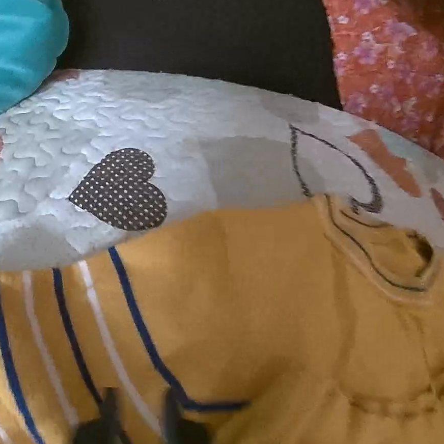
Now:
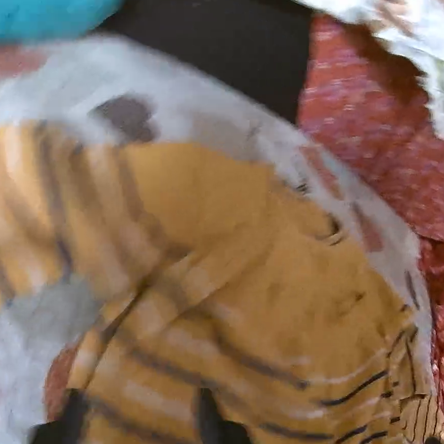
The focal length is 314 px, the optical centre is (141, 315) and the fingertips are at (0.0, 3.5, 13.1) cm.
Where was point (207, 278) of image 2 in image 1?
out of view
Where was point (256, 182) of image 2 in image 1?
[318, 239]
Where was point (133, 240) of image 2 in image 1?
[154, 416]
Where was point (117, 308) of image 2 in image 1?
out of view
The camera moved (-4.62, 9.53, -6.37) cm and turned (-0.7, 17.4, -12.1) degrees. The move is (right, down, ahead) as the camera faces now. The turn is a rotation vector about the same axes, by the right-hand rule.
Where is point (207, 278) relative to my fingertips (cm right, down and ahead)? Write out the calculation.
Match in image 1: out of view, so can't triangulate
Depth: about 20.9 cm
Right of the camera = (x - centre x) * depth / focal length = (207 - 141) * 20.9 / 314 = 4.4 cm
Down from the camera = (y - centre y) * depth / focal length = (278 - 315) * 20.9 / 314 = -2.5 cm
Offset = (right, down, depth) - fingertips = (4.4, -2.5, 20.9) - (0.0, 3.5, 13.1) = (4.4, -6.0, 7.8) cm
Between the fingers? no
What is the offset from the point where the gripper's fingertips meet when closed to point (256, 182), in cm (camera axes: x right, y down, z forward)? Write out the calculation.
Match in image 1: (318, 239)
Lens distortion: too large to triangulate
Depth: about 26.7 cm
Right of the camera: about 11.0 cm
Down from the camera: about -12.8 cm
Offset = (right, down, depth) - fingertips = (11.0, -12.8, 26.7) - (0.0, 3.5, 13.1) = (11.0, -16.3, 13.6) cm
Between the fingers? no
